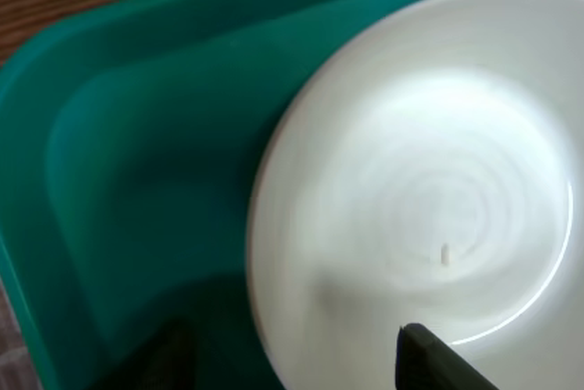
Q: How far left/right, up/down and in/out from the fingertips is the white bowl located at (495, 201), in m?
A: right 0.064, up 0.002, forward 0.058
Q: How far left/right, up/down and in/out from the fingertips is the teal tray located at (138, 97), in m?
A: left 0.051, up 0.033, forward 0.071
